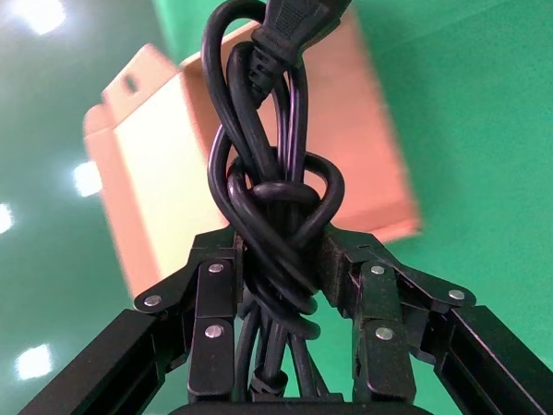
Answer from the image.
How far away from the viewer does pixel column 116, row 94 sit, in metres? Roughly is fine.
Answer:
0.52 m
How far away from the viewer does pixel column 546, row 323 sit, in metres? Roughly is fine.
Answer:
0.38 m
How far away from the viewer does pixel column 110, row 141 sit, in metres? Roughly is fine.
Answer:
0.54 m
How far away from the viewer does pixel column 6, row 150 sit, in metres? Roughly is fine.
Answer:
0.66 m
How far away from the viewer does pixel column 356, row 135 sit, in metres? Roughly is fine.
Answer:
0.41 m
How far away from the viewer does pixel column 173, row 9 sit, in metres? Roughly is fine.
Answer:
0.50 m
